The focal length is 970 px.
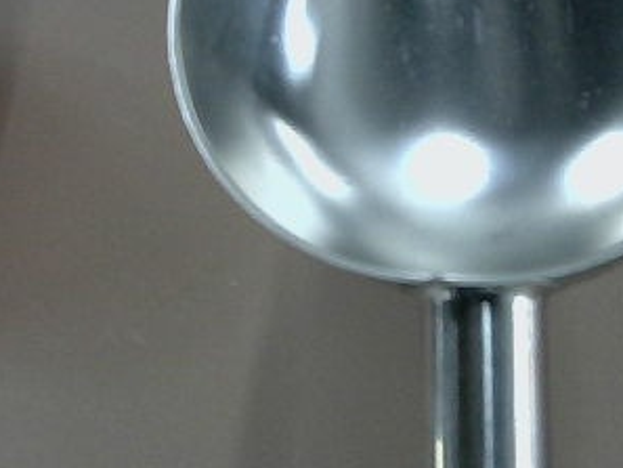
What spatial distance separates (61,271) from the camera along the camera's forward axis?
371 millimetres

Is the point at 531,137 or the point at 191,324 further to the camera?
the point at 191,324

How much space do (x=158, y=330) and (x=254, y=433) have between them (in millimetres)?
51

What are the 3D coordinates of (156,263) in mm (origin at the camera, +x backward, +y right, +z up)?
(-356, -55, -10)

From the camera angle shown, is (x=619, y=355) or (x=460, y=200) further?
(x=619, y=355)

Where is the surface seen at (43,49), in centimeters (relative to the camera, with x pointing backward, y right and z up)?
(-39.0, -10.6, 7.3)

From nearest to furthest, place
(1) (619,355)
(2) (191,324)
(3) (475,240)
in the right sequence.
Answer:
(3) (475,240) → (1) (619,355) → (2) (191,324)

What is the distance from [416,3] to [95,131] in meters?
0.222

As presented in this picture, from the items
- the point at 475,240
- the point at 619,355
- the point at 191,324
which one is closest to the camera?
the point at 475,240

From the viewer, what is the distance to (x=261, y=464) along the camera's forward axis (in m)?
0.331

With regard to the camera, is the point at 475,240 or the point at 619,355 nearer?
the point at 475,240

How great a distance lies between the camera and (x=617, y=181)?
0.528ft

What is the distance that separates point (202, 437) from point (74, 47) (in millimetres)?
158

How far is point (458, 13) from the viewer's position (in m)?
0.174

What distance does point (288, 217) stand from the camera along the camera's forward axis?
0.157 metres

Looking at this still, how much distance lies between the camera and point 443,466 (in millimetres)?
118

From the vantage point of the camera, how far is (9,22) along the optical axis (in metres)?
0.399

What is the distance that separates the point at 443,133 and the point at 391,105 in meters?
0.011

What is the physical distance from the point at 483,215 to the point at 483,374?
0.166 feet

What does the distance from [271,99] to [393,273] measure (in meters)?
0.051

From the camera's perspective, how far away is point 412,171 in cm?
17.0

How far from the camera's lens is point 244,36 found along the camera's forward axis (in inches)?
6.77

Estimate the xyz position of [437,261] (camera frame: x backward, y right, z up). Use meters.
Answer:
(-0.159, 0.021, -0.004)
